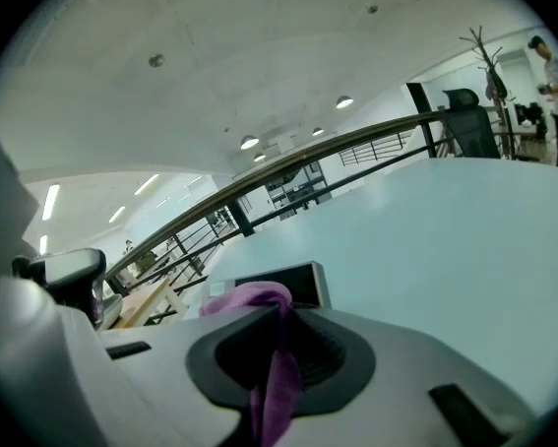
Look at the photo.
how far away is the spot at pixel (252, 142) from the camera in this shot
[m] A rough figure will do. It's roughly 3.87 metres from the lens.
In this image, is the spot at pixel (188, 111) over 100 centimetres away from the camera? yes
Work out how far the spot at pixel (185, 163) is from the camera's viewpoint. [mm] Maybe 3179 millimetres.
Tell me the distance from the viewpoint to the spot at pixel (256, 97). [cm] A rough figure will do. It's 330 centimetres away.
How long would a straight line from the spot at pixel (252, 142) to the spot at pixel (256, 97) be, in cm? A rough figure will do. It's about 124 centimetres.
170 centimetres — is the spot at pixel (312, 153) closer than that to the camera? yes
